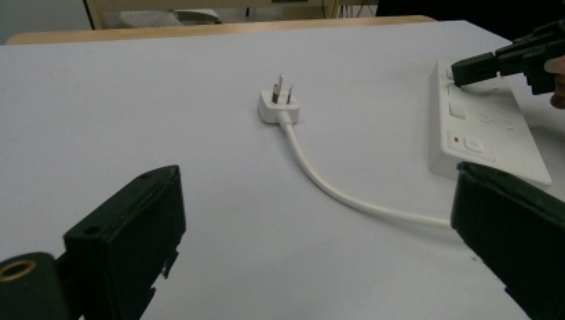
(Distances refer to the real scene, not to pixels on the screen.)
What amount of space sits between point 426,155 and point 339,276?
0.514 feet

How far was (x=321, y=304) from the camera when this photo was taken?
0.166 meters

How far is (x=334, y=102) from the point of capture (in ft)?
1.067

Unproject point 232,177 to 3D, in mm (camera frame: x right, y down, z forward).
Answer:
(-38, 13, 229)

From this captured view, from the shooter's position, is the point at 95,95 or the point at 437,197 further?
the point at 95,95

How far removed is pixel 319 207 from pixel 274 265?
0.183 feet

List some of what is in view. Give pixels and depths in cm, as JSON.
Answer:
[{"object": "plug", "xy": [279, 108], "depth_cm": 27.3}, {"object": "strip", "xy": [480, 141], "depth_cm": 25.7}]

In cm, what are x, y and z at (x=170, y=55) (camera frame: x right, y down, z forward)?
(-13.6, -12.6, 36.3)

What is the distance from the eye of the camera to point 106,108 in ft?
0.902

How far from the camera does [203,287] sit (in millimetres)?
166

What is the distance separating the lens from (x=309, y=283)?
17.5 cm

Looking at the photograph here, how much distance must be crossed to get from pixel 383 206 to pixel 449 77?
0.216 metres

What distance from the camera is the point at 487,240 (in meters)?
0.075

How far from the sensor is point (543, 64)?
27.0 cm

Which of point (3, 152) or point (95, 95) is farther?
point (95, 95)

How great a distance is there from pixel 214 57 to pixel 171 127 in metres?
0.149

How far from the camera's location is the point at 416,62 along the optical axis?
43.3cm

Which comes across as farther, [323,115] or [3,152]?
[323,115]
